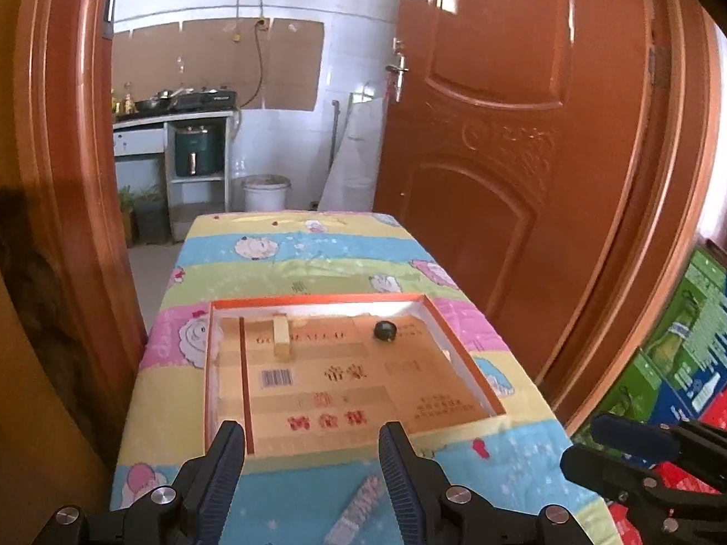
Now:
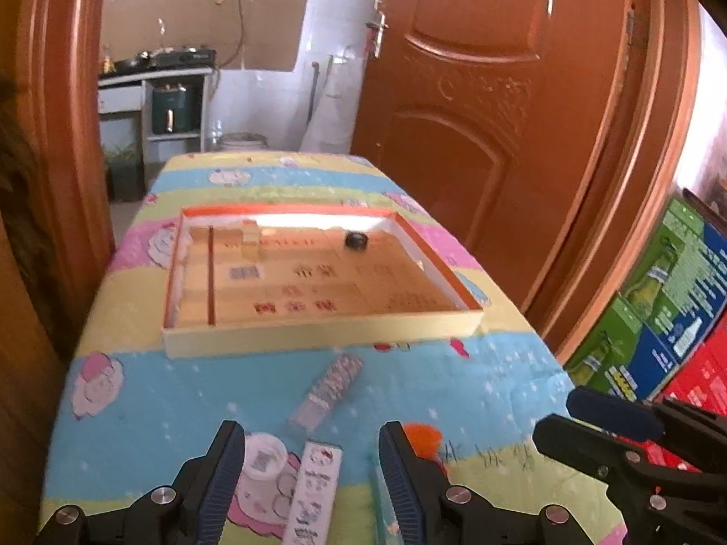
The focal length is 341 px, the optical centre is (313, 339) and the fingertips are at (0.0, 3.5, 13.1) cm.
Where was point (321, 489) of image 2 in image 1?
out of view
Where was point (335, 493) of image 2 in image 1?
out of view
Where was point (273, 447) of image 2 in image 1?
out of view
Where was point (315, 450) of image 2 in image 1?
out of view
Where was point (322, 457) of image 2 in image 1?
out of view
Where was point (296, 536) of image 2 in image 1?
out of view
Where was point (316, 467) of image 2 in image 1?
out of view
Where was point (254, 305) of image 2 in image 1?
[288, 420]
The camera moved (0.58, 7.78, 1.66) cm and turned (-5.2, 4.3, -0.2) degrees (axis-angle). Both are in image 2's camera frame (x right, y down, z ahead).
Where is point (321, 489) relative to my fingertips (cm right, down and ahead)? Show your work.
Match in image 1: out of view, so can't triangulate
Estimated depth ≈ 19.5 cm
Right of the camera ≈ 0.4 cm
Down from the camera ≈ 9.2 cm
From the fingertips = (right, down, depth) - fingertips = (0.4, 9.2, 19.5) - (0.0, 3.5, 13.1) = (0.4, 5.7, 6.4) cm
Between the fingers? no
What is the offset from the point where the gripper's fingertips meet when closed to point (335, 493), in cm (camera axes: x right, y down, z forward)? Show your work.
Match in image 1: out of view, so can't triangulate
Estimated depth ≈ 19.5 cm
Right of the camera ≈ 1.3 cm
Down from the camera ≈ 9.5 cm
From the fingertips = (right, down, depth) - fingertips = (1.3, 9.5, 19.5) - (0.0, 3.5, 13.1) = (1.3, 6.0, 6.4) cm
Between the fingers? no
